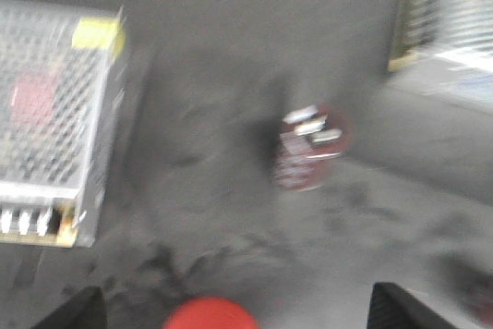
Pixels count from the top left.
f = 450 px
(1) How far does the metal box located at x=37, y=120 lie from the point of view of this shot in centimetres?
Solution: 24.3
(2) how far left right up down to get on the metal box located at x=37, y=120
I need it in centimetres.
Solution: left 10.5 and up 2.3
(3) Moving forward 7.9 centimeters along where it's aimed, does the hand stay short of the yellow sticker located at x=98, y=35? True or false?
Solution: true
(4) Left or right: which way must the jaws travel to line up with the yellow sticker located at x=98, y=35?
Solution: left
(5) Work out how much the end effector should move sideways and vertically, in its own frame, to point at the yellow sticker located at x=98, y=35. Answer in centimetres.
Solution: left 7.8 and up 6.4
